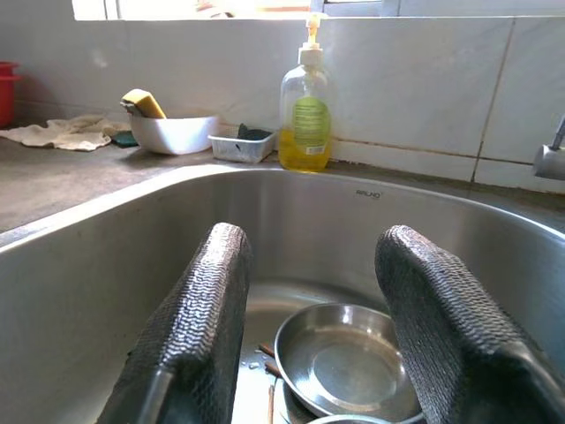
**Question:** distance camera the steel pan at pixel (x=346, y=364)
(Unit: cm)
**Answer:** roughly 42.4 cm

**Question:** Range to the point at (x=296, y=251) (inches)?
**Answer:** roughly 20.0 in

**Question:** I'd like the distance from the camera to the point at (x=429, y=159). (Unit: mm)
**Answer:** roughly 465 mm

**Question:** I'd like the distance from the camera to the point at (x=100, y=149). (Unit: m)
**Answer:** roughly 0.550 m

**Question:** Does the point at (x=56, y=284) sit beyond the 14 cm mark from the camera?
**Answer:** yes

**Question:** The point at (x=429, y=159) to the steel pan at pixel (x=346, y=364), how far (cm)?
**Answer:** roughly 27.6 cm

